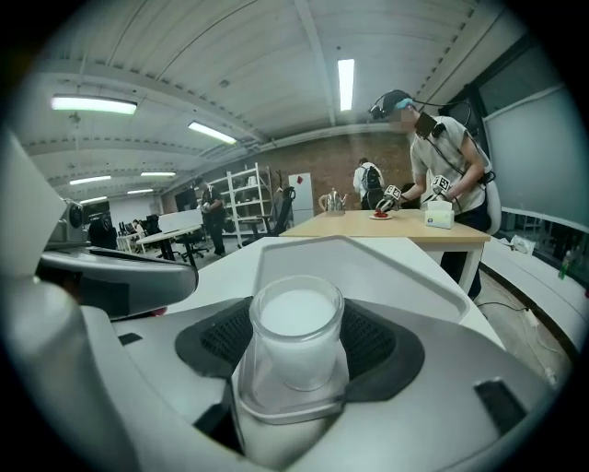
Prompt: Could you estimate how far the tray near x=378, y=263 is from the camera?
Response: approx. 25.5cm

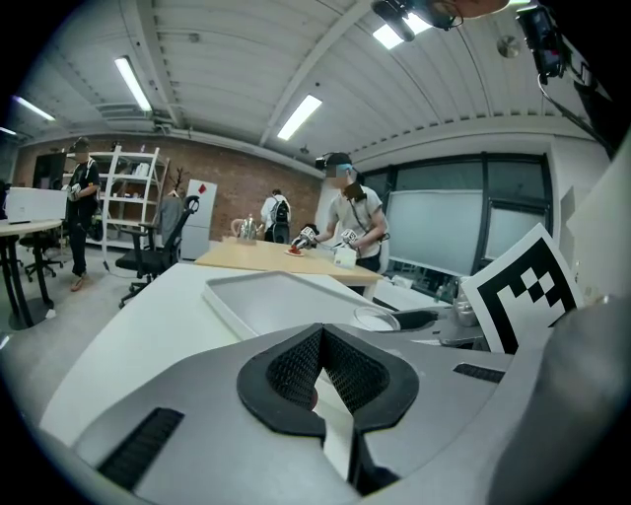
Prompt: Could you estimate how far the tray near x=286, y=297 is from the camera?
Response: approx. 34.0cm

